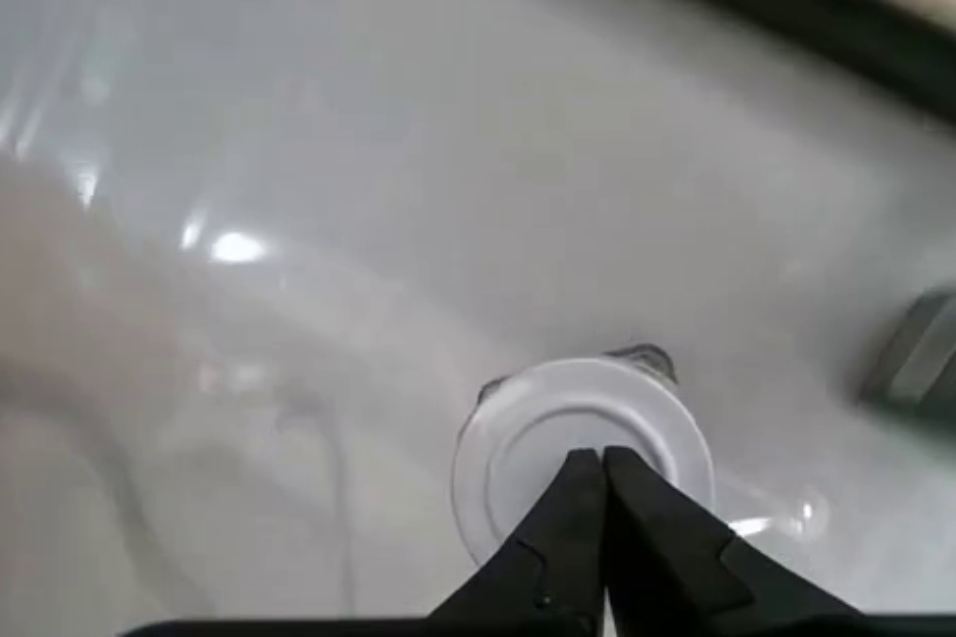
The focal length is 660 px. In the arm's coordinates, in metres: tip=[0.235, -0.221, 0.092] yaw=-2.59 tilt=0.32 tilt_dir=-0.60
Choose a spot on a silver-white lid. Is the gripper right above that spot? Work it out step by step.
Silver-white lid: pixel (576, 403)
Spot straight below the gripper: (628, 410)
Error right in the picture ≈ -0.007 m
Error up in the picture ≈ 0.012 m
Picture right, in the arm's axes = (cos(yaw), sin(yaw)) = (cos(-2.59), sin(-2.59)) = (-0.852, -0.524)
Picture up, in the arm's axes = (-sin(yaw), cos(yaw)) = (0.524, -0.852)
Move = error right * picture right + error up * picture up = -0.007 * (-0.852, -0.524) + 0.012 * (0.524, -0.852) = (0.012, -0.007) m
New position = tip + move = (0.235, -0.221) + (0.012, -0.007) = (0.247, -0.228) m
Length of the move = sqrt(0.012^2 + (-0.007)^2) = 0.014 m
Lined up (within 0.02 m)? 0.014 < 0.02, so yes
